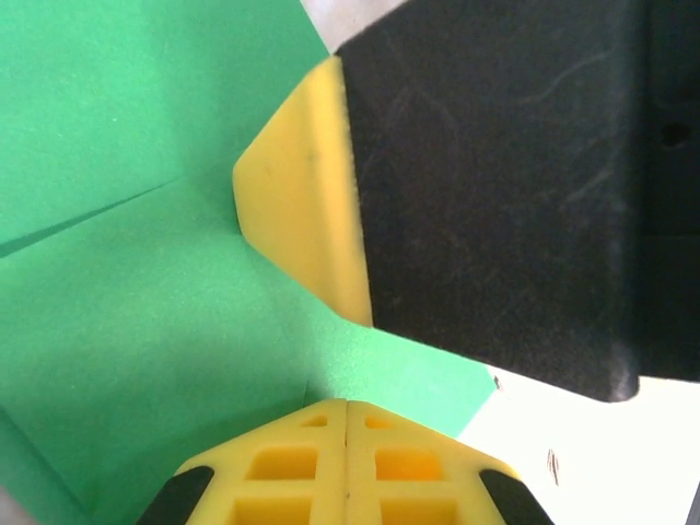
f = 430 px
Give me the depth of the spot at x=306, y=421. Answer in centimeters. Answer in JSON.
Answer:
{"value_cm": 8.1}
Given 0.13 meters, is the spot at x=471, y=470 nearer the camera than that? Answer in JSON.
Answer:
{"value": true}
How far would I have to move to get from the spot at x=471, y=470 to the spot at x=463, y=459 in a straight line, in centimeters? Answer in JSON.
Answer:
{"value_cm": 0.3}
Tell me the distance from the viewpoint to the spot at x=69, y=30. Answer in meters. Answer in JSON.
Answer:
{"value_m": 0.072}
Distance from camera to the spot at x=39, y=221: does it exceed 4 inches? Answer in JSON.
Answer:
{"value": false}
